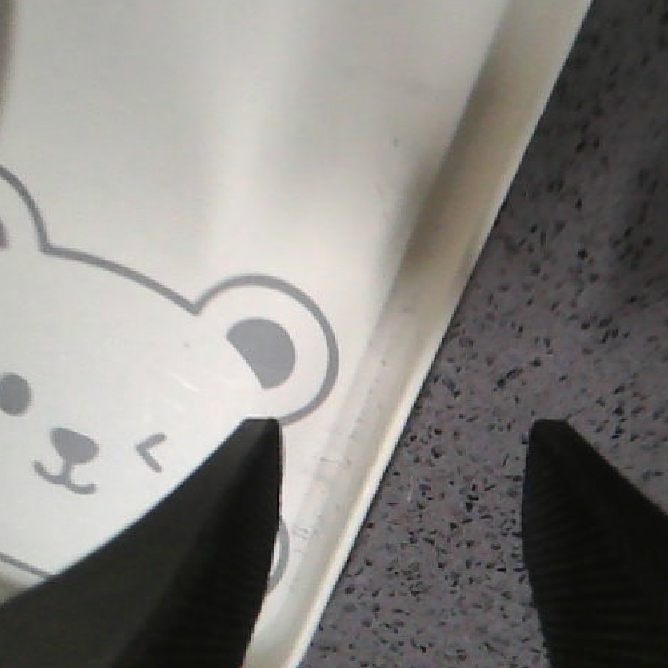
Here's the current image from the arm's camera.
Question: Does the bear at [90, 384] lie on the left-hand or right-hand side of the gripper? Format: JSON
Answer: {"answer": "left"}

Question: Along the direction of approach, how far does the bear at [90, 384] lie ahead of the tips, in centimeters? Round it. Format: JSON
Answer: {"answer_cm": 4}

